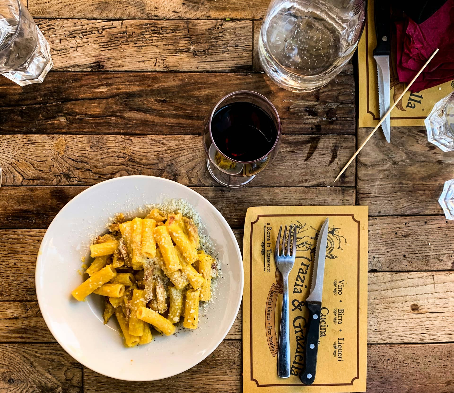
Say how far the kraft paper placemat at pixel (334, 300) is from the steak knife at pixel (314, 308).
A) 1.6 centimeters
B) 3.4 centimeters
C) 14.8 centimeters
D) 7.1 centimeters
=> B
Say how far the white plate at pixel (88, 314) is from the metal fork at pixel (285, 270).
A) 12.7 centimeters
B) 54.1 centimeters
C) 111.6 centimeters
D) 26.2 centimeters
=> D
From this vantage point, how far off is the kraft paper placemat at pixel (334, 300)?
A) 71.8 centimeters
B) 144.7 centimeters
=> A
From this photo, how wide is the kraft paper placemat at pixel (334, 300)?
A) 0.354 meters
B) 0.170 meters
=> B
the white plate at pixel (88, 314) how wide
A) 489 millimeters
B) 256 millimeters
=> B
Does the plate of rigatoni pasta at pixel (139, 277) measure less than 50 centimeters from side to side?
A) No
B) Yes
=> B
